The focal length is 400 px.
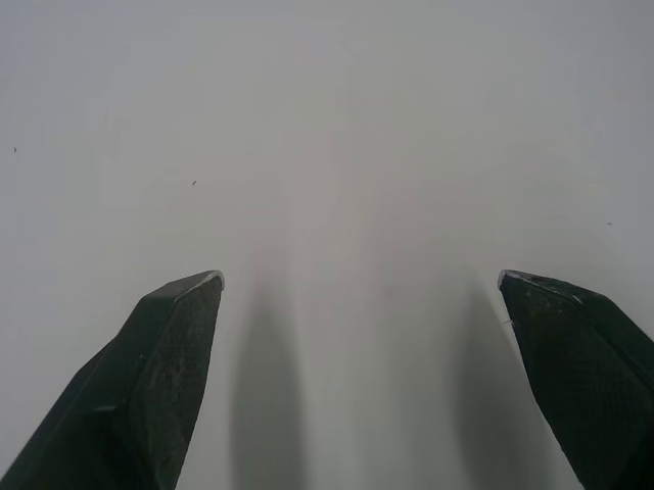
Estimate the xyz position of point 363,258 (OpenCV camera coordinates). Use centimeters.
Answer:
(1.0, 0.4, 12.0)

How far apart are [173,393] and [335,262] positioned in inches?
2.45

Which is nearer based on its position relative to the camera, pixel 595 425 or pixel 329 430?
pixel 595 425

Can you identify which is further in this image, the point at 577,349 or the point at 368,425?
the point at 368,425

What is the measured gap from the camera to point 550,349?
0.080m

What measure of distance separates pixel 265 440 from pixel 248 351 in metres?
0.023

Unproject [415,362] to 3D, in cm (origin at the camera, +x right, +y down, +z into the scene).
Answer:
(2.2, 3.1, 10.5)

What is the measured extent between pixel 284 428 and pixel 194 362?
0.034 meters

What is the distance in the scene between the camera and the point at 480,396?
3.87 inches

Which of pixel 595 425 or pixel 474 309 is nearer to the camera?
pixel 595 425

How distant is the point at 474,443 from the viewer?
9.4 centimetres

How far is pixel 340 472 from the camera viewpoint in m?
0.095

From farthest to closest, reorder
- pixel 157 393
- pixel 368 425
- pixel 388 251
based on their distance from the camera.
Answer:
pixel 388 251, pixel 368 425, pixel 157 393

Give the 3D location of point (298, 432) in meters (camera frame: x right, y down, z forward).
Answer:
(-0.008, 0.048, 0.101)

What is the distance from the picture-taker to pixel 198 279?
0.294 feet

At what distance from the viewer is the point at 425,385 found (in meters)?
0.102

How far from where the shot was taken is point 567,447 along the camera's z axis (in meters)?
0.074

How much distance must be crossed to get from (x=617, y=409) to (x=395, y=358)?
2.05 inches

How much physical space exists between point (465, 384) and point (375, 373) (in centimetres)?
2.3

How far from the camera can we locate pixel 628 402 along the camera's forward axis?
0.060 m

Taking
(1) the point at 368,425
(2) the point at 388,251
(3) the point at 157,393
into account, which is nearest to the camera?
(3) the point at 157,393

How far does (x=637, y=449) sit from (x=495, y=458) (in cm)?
3.8

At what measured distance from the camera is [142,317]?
6.8 centimetres
